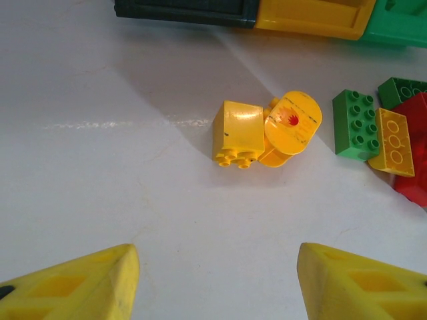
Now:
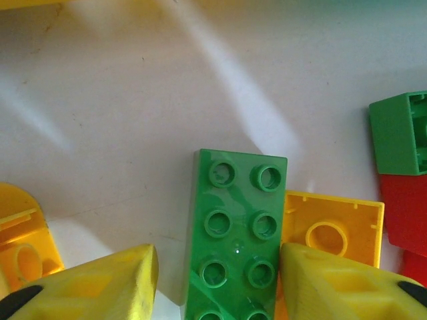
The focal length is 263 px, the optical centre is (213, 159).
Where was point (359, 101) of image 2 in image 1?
[372, 87]
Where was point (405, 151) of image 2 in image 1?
[394, 97]
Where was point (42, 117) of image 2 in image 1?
[262, 68]
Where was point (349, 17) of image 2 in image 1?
[363, 60]
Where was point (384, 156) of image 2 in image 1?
[386, 103]
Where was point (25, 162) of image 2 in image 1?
[257, 81]
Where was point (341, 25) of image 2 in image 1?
[361, 61]
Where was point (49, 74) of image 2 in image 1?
[264, 56]
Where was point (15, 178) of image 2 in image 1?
[254, 85]
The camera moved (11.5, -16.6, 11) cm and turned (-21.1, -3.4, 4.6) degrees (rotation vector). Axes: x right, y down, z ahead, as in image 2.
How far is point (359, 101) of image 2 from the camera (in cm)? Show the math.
In image 1: (372, 87)
Lens distortion: small
Without the rotation = (372, 87) rotated by (21.1, 3.4, -4.6) degrees = (420, -60)
Shift in y = -60 − 101 = -161 px
Pixels from centre = -60 − 159 = -219 px
Depth = (focal length × move down − pixels from centre × move ahead) ÷ shift = (263 × (-16.6) − (-219) × 11) ÷ (-161) = (-4365.8 − (-2409)) ÷ (-161) = -1956.8 ÷ (-161) = 12.2 cm
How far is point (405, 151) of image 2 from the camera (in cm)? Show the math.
In image 1: (394, 97)
Lens distortion: small
Without the rotation = (394, 97) rotated by (21.1, 3.4, -4.6) degrees = (446, -48)
Shift in y = -48 − 151 = -199 px
Pixels from centre = -48 − 159 = -207 px
Depth = (focal length × move down − pixels from centre × move ahead) ÷ shift = (263 × (-16.6) − (-207) × 11) ÷ (-199) = (-4365.8 − (-2277)) ÷ (-199) = -2088.8 ÷ (-199) = 10.5 cm
